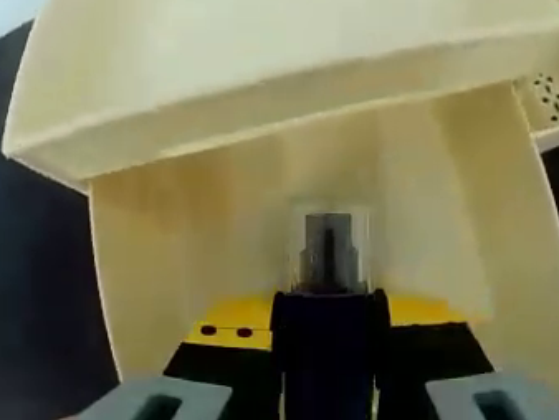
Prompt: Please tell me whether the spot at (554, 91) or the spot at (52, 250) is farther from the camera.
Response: The spot at (52, 250).

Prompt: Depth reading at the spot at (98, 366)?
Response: 19.5 centimetres.

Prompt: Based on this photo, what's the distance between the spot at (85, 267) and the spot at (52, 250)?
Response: 3.6 centimetres.

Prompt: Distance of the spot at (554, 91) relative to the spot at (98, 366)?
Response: 36.5 centimetres.

